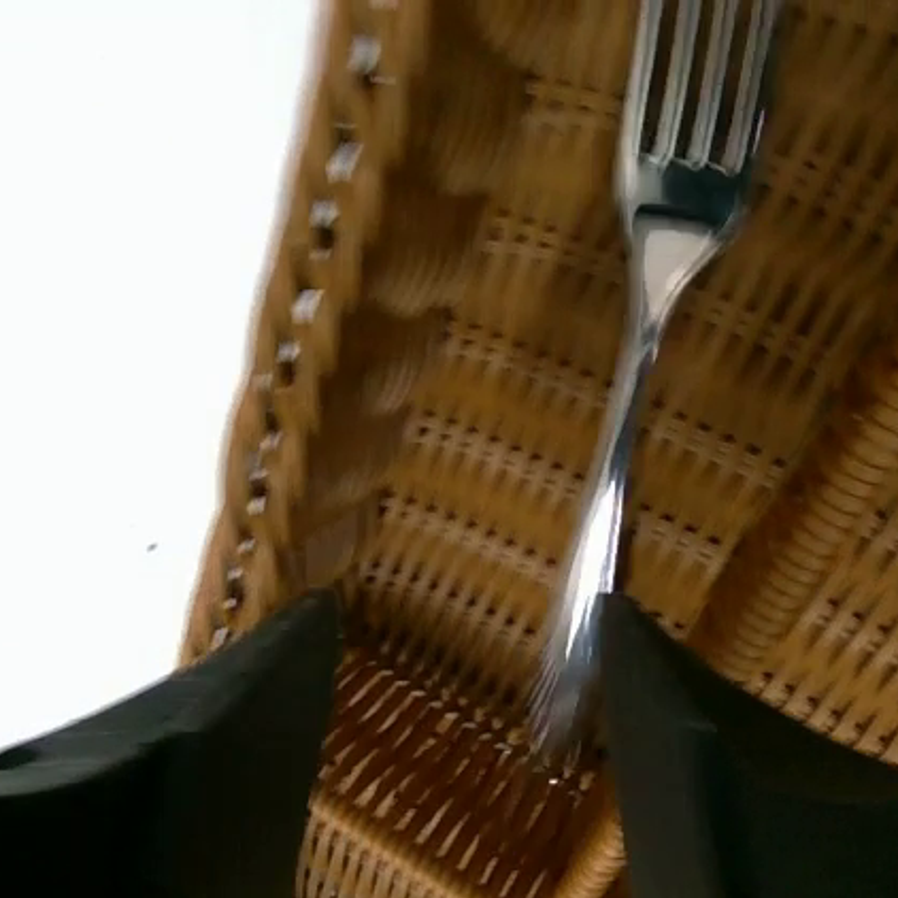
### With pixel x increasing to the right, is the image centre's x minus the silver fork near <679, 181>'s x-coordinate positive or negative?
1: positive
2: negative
2

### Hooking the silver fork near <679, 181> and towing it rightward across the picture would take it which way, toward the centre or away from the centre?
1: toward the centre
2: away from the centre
2

